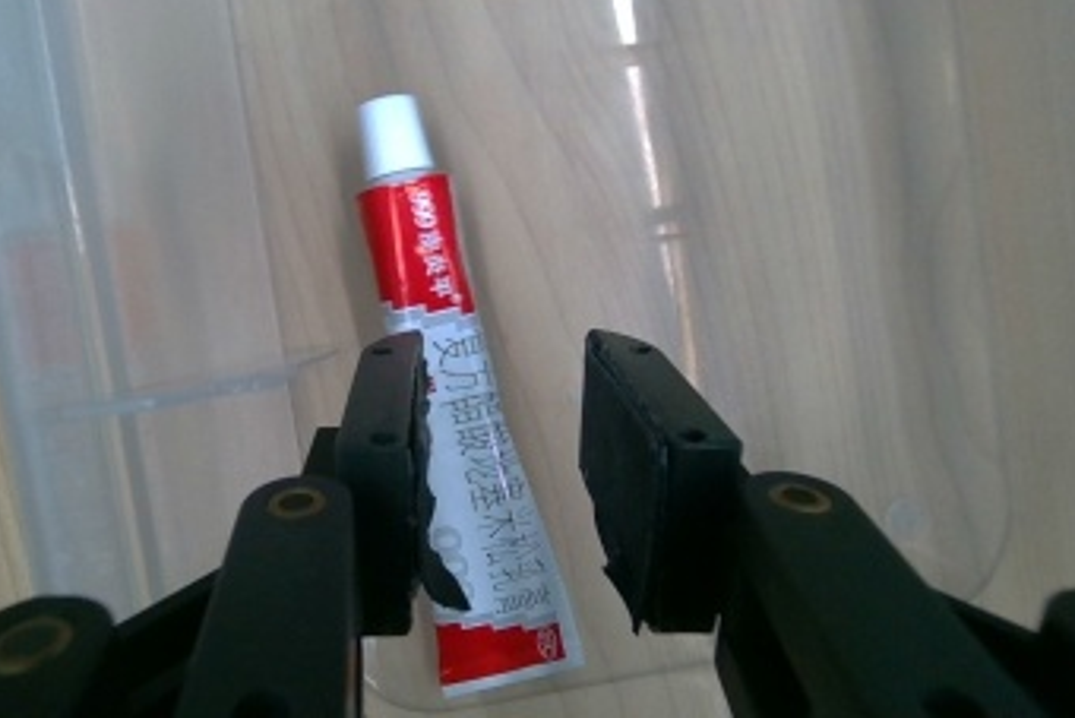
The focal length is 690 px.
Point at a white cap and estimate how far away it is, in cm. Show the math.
Pixel: (390, 118)
Opposite edges: (386, 96), (399, 170)
Size in the image = sqrt((399 - 386)^2 + (170 - 96)^2) = 75 px
Physical size: about 1.6 cm
Depth = focal length * physical size / size in the image = 690 * 1.6 / 75 = 14.7 cm
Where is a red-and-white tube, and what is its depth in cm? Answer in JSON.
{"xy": [510, 640], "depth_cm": 15.1}
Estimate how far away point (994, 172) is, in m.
0.17
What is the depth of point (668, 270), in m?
0.17
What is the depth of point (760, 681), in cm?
6.6
